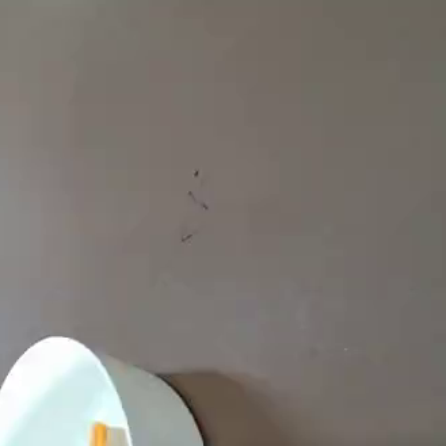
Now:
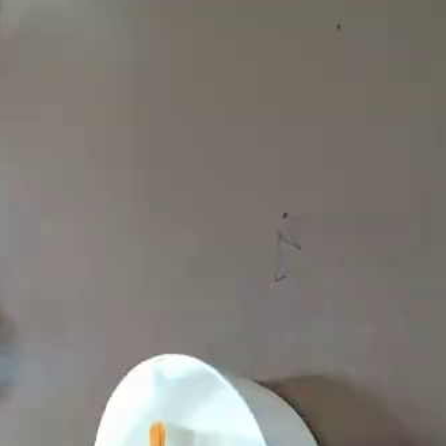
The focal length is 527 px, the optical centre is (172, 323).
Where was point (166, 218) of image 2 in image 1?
[91, 176]
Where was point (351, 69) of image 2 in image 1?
[268, 24]
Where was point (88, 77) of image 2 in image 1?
[37, 30]
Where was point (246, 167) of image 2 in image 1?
[166, 124]
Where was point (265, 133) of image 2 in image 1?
[186, 89]
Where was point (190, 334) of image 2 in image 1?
[101, 294]
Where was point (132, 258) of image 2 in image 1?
[57, 216]
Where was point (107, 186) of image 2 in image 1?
[43, 142]
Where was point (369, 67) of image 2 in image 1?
[284, 21]
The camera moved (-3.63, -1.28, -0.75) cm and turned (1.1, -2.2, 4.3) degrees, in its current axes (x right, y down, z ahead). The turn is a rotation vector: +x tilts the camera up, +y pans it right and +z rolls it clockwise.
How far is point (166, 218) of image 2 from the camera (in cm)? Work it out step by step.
Match in image 1: (91, 176)
Lens distortion: small
Without the rotation = (91, 176) rotated by (-1.1, 2.2, -4.3) degrees = (102, 193)
Disparity in x = 102 - 166 = -64 px
Pixels from centre = 102 - 172 = -70 px
Depth = (focal length · move right - pixels from centre · move ahead) / disparity = (527 · (-3.63) - (-70) · (-0.75)) / (-64) = (-1913.01 - 52.5) / (-64) = -1965.51 / (-64) = 30.7 cm
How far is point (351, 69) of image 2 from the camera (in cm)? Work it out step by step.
Match in image 1: (268, 24)
Lens distortion: small
Without the rotation = (268, 24) rotated by (-1.1, 2.2, -4.3) degrees = (266, 28)
Disparity in x = 266 - 351 = -85 px
Pixels from centre = 266 - 172 = 94 px
Depth = (focal length · move right - pixels from centre · move ahead) / disparity = (527 · (-3.63) - 94 · (-0.75)) / (-85) = (-1913.01 - (-70.5)) / (-85) = -1842.51 / (-85) = 21.7 cm
